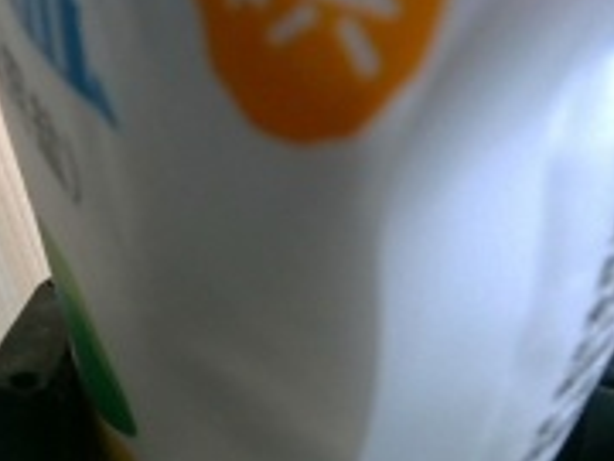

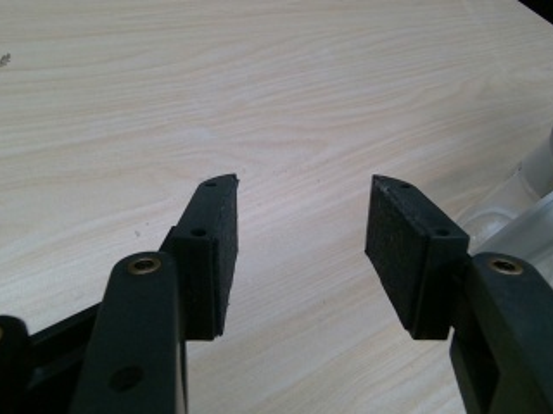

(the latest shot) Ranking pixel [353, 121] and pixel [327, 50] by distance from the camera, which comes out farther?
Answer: pixel [327, 50]
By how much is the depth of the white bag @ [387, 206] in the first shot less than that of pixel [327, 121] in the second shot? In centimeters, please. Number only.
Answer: 25.8
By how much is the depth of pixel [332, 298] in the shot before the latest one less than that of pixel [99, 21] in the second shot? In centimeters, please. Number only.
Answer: 26.1
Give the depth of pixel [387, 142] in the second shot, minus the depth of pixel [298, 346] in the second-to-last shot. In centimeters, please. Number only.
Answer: 25.3
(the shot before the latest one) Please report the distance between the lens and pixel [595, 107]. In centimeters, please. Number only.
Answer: 4.3
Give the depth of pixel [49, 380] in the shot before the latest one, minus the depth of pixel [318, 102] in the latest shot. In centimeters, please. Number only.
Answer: -24.1
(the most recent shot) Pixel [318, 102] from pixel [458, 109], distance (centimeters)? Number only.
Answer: 14.7
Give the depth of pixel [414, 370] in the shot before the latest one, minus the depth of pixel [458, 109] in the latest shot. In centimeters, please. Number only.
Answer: -30.6
